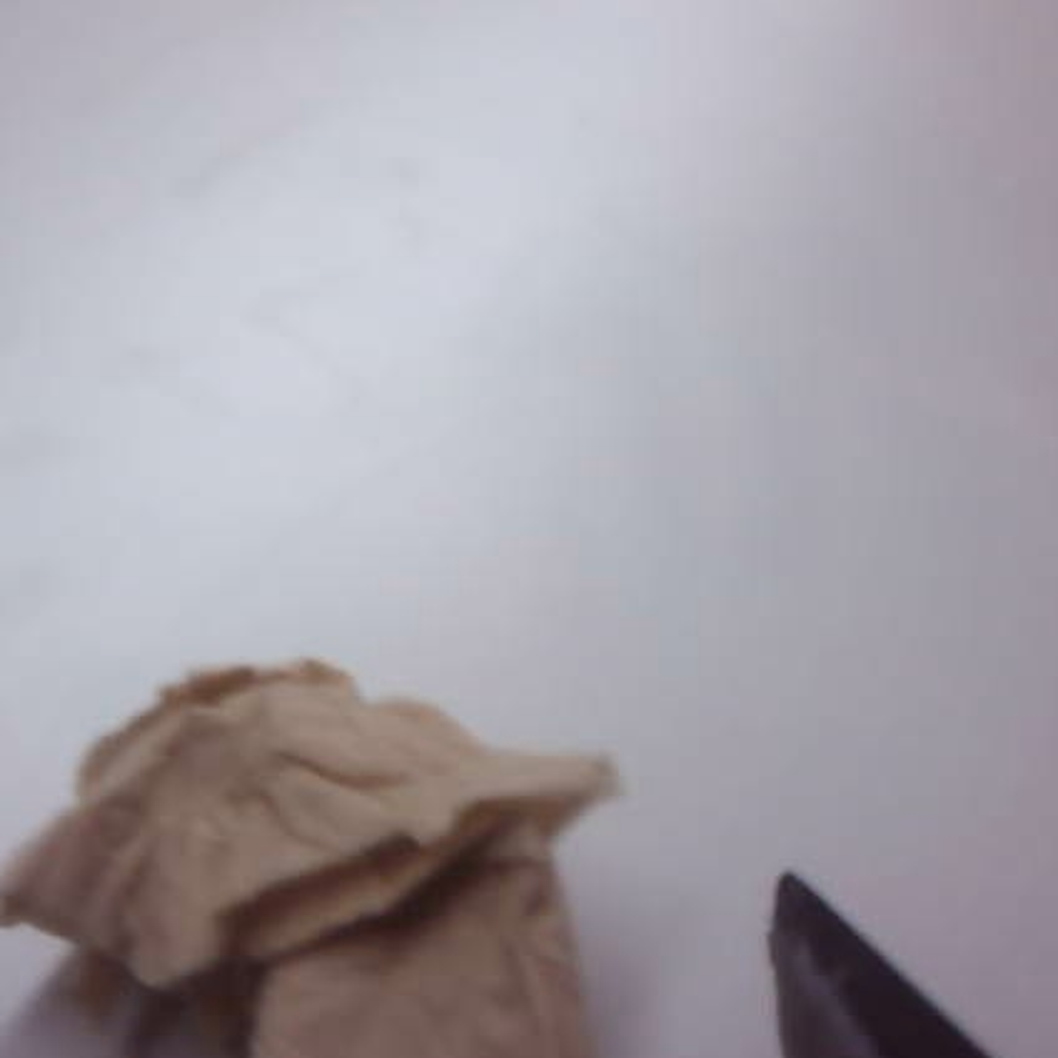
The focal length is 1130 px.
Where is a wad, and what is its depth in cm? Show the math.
Pixel: (320, 839)
Endpoints: (21, 849), (561, 887)
Span in the image = √((561 − 21)² + (887 − 849)²) = 541 px
Real span ≈ 6.0 cm
Distance = focal length × real span ÷ span in the image = 1130 × 6.0 ÷ 541 = 12.5 cm
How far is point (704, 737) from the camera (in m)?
0.18
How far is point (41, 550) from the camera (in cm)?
17.6
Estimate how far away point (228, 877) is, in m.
0.12
